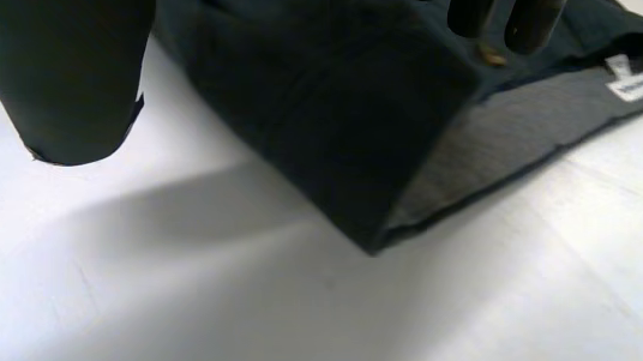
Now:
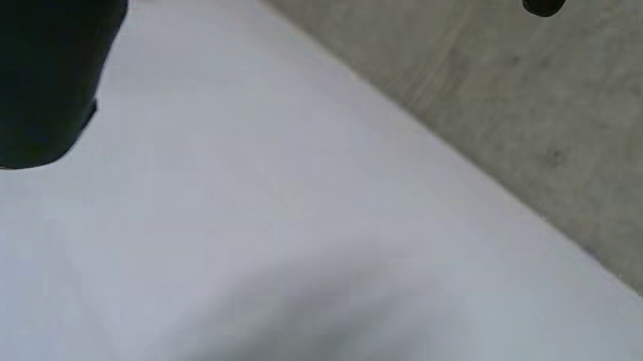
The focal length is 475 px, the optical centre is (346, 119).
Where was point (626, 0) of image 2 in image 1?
out of view
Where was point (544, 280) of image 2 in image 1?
out of view
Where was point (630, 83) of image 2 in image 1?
out of view
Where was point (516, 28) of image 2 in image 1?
out of view
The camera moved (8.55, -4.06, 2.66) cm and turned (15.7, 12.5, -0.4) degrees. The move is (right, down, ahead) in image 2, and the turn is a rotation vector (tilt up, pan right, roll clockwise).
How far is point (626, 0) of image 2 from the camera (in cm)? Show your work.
Match in image 1: out of view, so can't triangulate
Estimated depth ≈ 55.7 cm
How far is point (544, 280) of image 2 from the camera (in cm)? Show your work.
Match in image 1: out of view, so can't triangulate
Estimated depth ≈ 44.6 cm
